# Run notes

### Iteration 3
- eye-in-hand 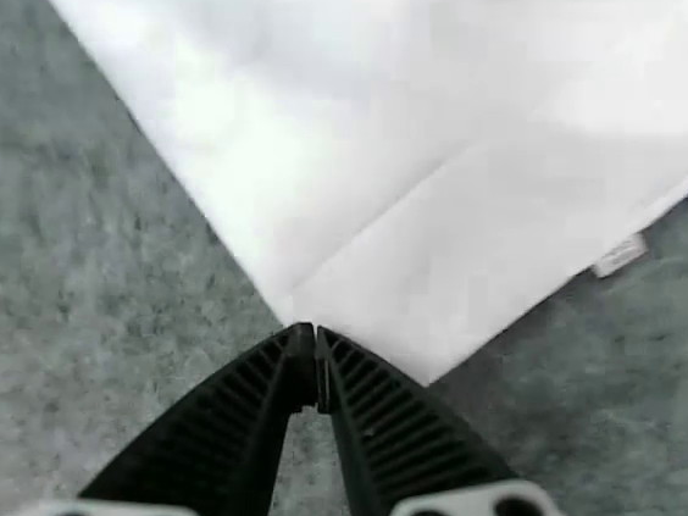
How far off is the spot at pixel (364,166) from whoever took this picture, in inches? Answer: 6.3 in
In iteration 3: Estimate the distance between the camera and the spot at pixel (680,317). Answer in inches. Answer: 7.4 in
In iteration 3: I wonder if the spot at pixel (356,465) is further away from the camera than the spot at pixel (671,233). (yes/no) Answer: no

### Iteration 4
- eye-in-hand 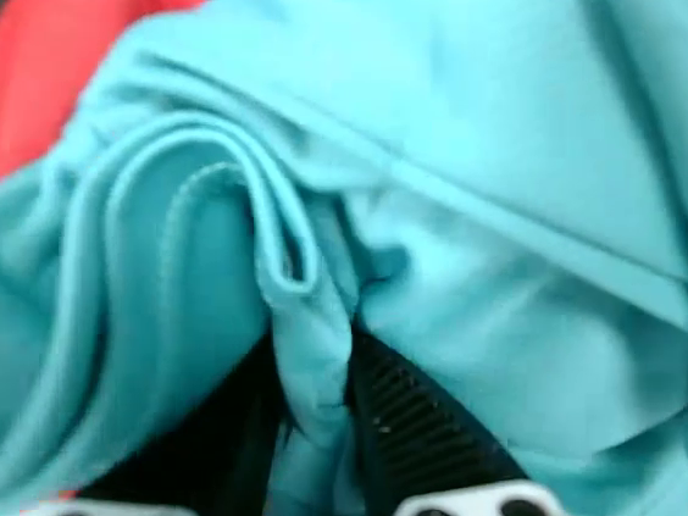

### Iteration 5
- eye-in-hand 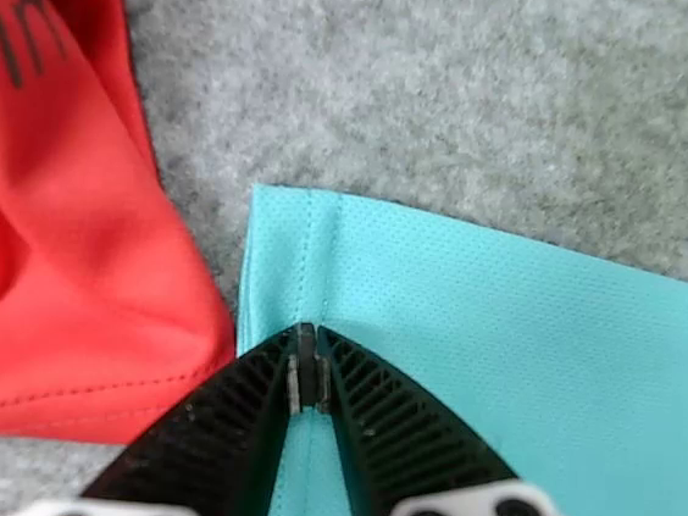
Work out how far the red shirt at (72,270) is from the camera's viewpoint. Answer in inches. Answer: 3.9 in

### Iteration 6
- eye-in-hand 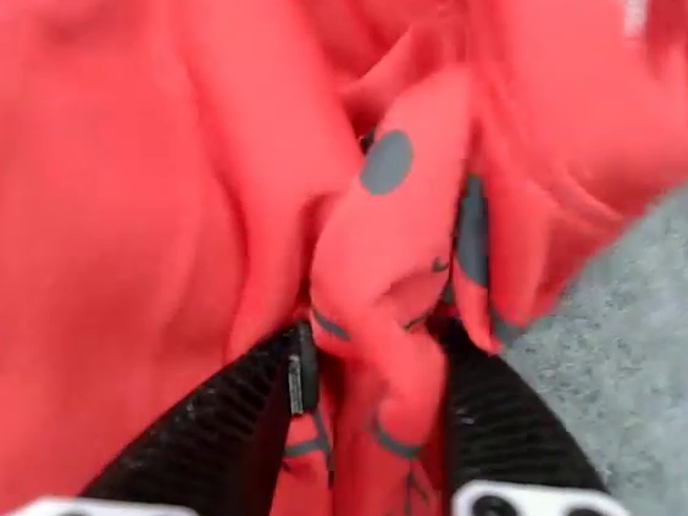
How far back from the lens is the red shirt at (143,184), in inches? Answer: 5.4 in
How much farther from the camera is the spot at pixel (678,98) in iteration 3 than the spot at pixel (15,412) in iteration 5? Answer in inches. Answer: 2.0 in
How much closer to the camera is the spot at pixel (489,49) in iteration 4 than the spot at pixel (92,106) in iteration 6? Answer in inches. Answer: 1.5 in
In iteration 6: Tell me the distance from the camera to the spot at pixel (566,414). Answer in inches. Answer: 5.0 in
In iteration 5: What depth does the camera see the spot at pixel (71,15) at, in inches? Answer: 4.3 in
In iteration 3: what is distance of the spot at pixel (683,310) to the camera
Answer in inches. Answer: 7.4 in
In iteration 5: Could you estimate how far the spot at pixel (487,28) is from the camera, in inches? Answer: 4.9 in
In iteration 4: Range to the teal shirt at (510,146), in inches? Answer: 4.1 in
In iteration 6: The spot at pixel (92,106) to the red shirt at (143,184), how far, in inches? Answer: 1.0 in
